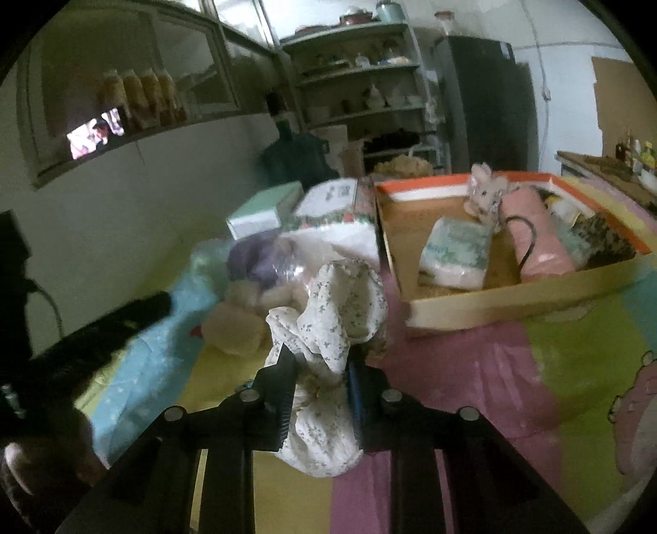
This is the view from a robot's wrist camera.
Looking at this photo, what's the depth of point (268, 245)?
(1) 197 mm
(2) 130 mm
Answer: 1
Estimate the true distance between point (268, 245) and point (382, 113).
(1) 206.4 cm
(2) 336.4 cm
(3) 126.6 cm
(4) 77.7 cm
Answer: 1
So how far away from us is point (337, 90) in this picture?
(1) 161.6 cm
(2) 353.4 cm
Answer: 1
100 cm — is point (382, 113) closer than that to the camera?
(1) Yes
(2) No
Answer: 2
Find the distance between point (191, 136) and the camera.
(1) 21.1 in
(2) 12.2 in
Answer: 1
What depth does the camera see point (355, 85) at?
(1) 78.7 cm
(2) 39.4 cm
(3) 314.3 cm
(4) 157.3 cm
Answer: 4
